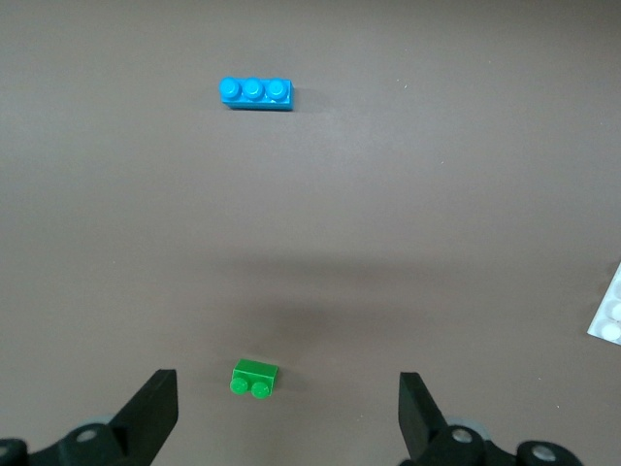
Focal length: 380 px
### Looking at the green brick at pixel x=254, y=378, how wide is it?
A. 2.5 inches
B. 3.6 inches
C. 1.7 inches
A

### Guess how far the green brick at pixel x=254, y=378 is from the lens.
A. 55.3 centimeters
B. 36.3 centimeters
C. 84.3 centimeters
A

